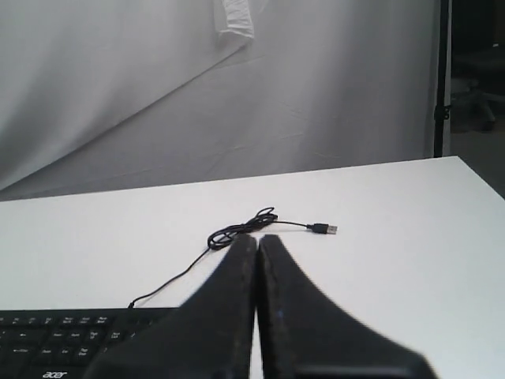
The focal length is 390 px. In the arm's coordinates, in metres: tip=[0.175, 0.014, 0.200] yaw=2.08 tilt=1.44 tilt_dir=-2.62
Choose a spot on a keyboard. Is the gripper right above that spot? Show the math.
Keyboard: pixel (44, 343)
Spot straight below the gripper: below the image
Error right in the image ≈ -0.229 m
Error up in the image ≈ 0.169 m
Image right, in the arm's axes = (cos(yaw), sin(yaw)) = (cos(2.08), sin(2.08)) = (-0.487, 0.873)
Image up, in the arm's axes = (-sin(yaw), cos(yaw)) = (-0.873, -0.487)
Move = error right × image right + error up × image up = -0.229 × (-0.487, 0.873) + 0.169 × (-0.873, -0.487) = (-0.036, -0.282) m
New position = tip + move = (0.175, 0.014) + (-0.036, -0.282) = (0.139, -0.268) m
Length of the move = √((-0.036)² + (-0.282)²) = 0.284 m
Lined up (within 0.02 m)? 0.284 ≥ 0.02, so no
